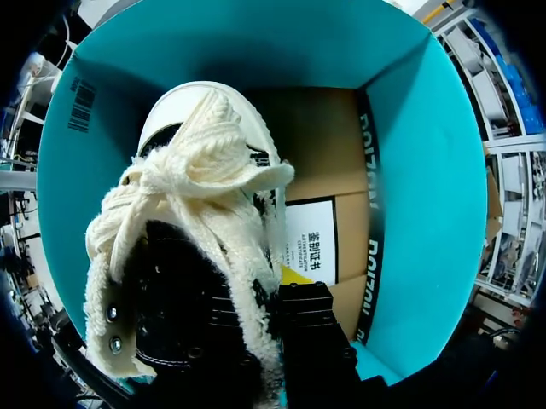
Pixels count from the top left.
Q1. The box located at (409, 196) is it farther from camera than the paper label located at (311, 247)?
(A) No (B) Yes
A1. (A) No

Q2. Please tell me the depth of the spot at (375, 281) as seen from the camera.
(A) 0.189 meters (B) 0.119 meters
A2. (A) 0.189 meters

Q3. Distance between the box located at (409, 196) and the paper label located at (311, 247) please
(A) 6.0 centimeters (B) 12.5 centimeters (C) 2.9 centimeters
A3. (B) 12.5 centimeters

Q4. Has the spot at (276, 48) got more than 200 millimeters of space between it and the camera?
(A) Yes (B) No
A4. (B) No

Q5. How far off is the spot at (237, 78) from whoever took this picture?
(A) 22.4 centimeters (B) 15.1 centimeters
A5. (B) 15.1 centimeters

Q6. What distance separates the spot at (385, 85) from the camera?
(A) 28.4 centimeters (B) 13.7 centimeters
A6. (B) 13.7 centimeters

